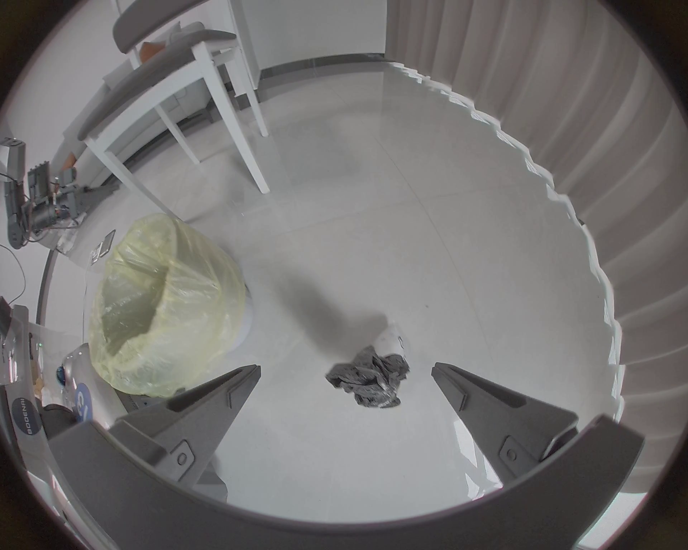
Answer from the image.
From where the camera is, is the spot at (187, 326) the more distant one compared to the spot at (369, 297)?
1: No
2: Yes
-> 1: No
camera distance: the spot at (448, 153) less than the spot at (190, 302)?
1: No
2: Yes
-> 1: No
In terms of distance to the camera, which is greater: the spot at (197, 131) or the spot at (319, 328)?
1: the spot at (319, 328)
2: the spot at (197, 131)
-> 2: the spot at (197, 131)
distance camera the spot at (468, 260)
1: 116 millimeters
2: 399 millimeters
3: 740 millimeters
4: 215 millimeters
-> 2: 399 millimeters
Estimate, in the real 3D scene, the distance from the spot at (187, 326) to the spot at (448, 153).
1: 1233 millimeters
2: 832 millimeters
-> 2: 832 millimeters
